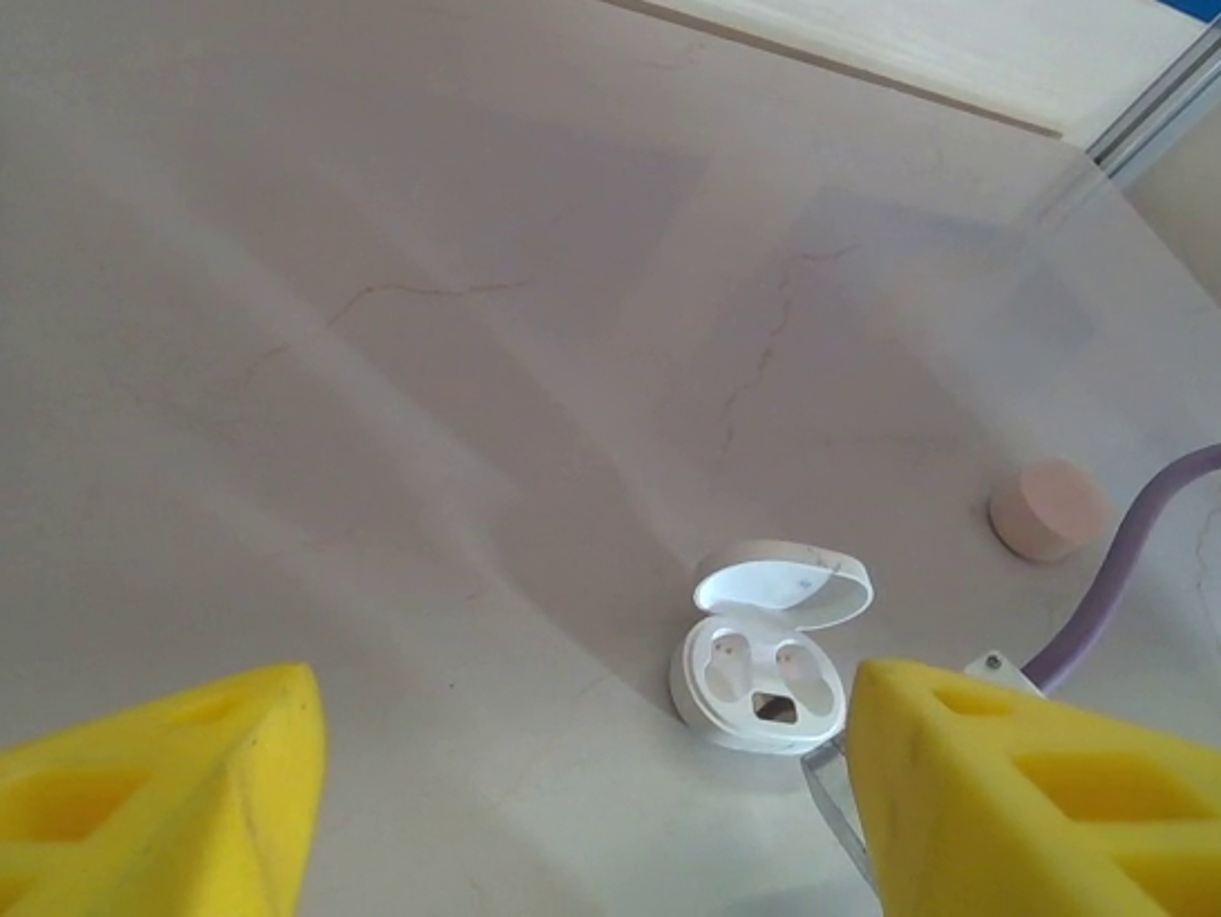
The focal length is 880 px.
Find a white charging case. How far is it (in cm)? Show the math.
Pixel: (756, 687)
Opposite edges: (744, 751), (790, 543)
Size in the image = √((790 - 744)² + (751 - 543)²) = 213 px
Actual size ≈ 6.4 cm
Depth = focal length · actual size / size in the image = 880 · 6.4 / 213 = 26.4 cm
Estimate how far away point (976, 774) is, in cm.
6.6
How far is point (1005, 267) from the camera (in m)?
0.582
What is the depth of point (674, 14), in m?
0.631
